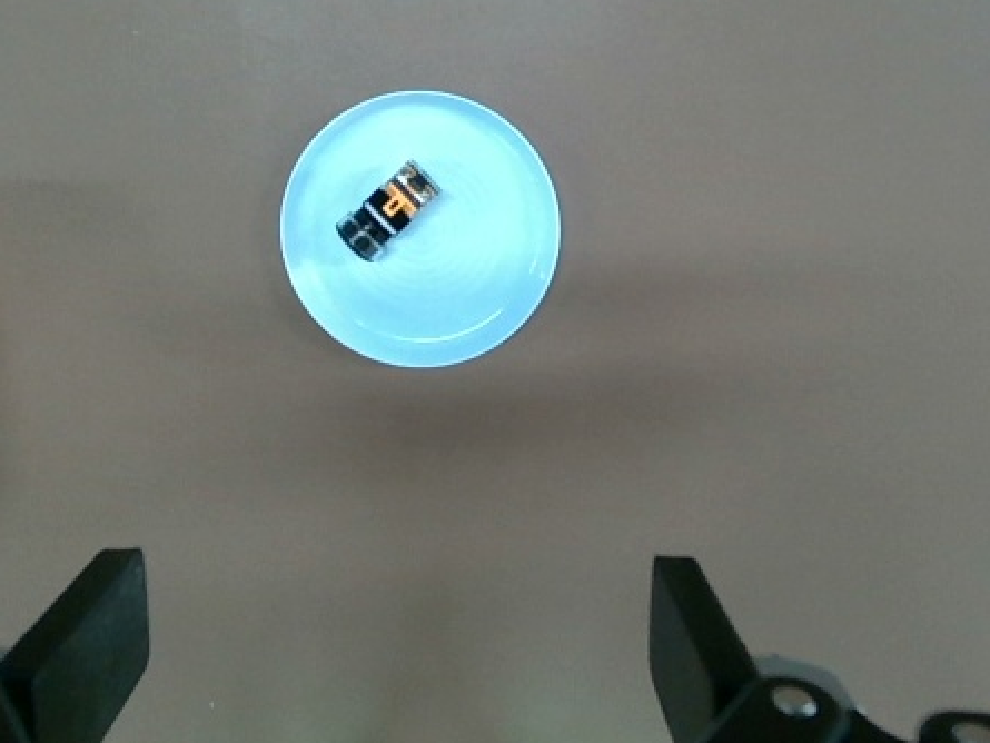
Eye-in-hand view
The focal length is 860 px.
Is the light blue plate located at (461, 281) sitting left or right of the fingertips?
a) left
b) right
b
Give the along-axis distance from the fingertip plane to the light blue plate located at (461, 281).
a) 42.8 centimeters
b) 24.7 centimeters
a
